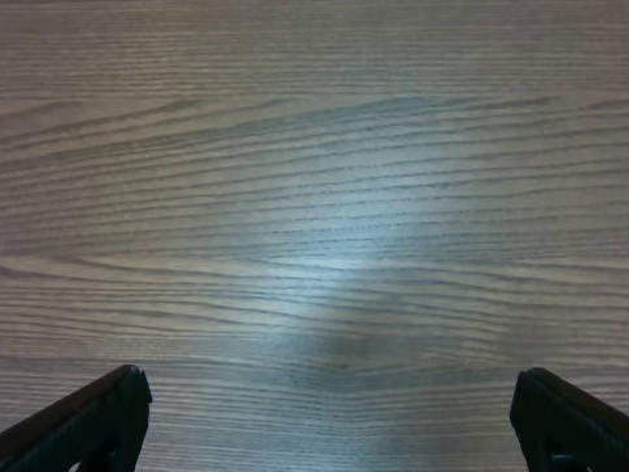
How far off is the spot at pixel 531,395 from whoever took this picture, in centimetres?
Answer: 8.6cm
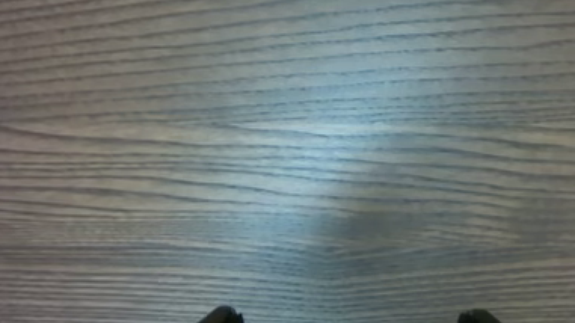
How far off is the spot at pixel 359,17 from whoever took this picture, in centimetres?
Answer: 28.8cm
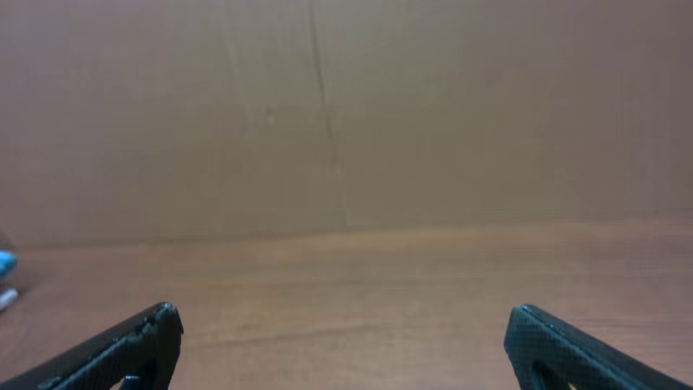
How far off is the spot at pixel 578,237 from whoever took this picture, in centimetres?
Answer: 55.2cm
